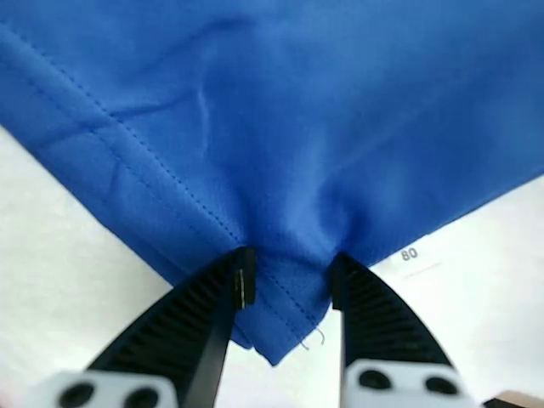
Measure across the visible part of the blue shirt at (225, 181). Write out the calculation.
Real size ≈ 13.8 cm
Opposite edges: (61, 181), (524, 181)
Size in pixels = 524 − 61 = 463 px
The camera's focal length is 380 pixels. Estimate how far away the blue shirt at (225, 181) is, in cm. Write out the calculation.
Distance = focal length × real size ÷ size in pixels = 380 × 13.8 ÷ 463 = 11.3 cm
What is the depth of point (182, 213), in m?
0.123
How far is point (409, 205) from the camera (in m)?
0.119
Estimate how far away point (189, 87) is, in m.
0.108
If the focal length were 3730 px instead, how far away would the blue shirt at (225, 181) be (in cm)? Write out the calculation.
Distance = focal length × real size ÷ size in pixels = 3730 × 13.8 ÷ 463 = 111.2 cm
